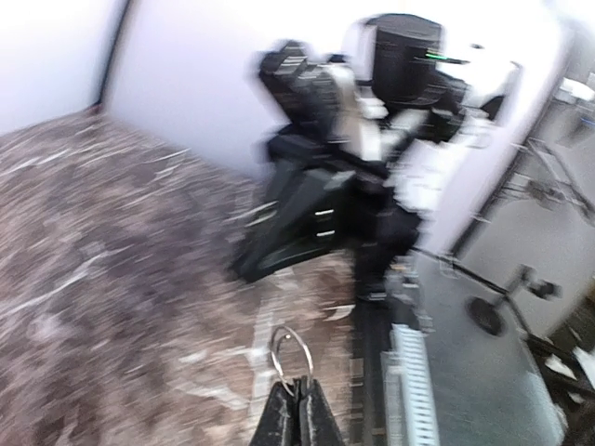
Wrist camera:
[INFO] the point at (209, 414) camera depth: 0.23 meters.
[INFO] the point at (43, 109)/the point at (376, 210) closer to camera: The point at (376, 210).
[INFO] depth gap the point at (355, 433) vs the point at (26, 349): 0.08 meters.
